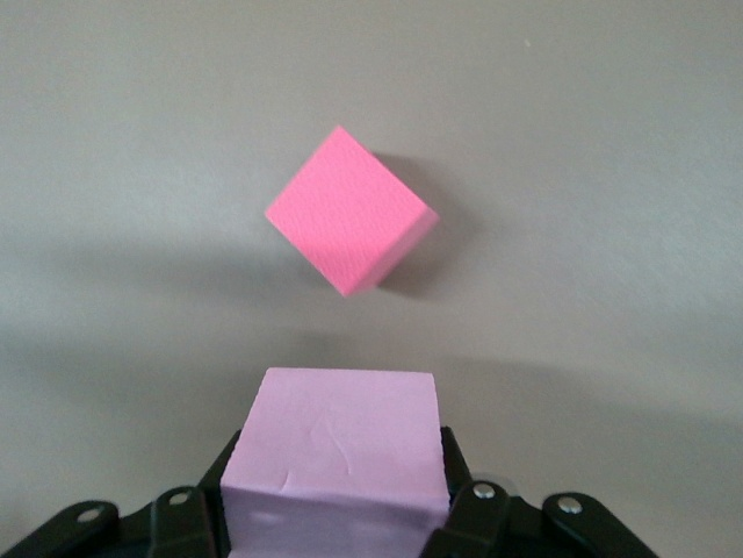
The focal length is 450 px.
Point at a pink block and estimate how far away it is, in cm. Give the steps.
Pixel: (346, 212)
Endpoints: (309, 258), (389, 171)
Span in pixels = sqrt((389 - 309)^2 + (258 - 171)^2) = 118 px
Physical span ≈ 5.7 cm
Depth = focal length * physical span / span in pixels = 450 * 5.7 / 118 = 21.7 cm
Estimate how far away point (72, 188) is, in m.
0.334
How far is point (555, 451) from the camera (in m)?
0.256
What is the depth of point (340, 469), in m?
0.119
